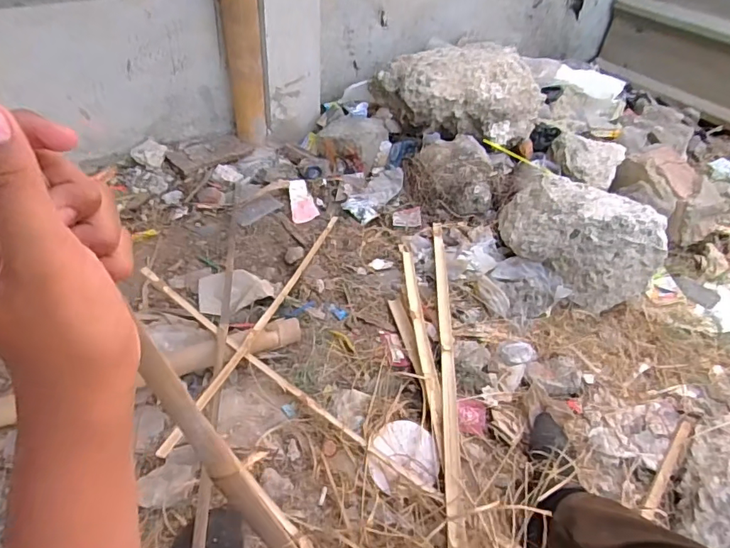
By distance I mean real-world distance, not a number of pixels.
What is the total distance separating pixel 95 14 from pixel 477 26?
114.2cm

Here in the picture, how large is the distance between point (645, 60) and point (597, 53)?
0.583 feet

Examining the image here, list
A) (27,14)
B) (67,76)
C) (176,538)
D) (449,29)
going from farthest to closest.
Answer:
(449,29), (67,76), (27,14), (176,538)

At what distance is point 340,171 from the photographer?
4.691 ft

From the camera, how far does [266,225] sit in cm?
123.1

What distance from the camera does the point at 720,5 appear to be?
1606 millimetres

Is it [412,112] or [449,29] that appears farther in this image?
[449,29]

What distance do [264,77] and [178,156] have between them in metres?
0.316

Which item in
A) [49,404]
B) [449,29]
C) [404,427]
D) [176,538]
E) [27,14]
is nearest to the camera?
[49,404]

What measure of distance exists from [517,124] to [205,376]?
3.312 feet

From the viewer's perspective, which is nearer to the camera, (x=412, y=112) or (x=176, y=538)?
(x=176, y=538)

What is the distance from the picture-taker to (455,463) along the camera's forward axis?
81.8 cm

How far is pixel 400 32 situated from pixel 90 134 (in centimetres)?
93.9

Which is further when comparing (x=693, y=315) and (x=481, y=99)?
(x=481, y=99)

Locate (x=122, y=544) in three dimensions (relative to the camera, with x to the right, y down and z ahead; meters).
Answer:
(-0.113, 0.126, 0.233)

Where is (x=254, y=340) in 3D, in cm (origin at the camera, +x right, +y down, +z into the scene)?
(-20.7, 12.5, 92.8)

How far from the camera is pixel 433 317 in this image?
1.059 m

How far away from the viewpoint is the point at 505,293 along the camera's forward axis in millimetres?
1097

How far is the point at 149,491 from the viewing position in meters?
0.770

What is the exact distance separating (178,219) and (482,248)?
74.7 cm

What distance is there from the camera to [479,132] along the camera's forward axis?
1339 mm

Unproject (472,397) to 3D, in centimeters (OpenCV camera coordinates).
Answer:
(20.4, 23.5, 94.9)

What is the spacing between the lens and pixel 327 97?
1545 millimetres
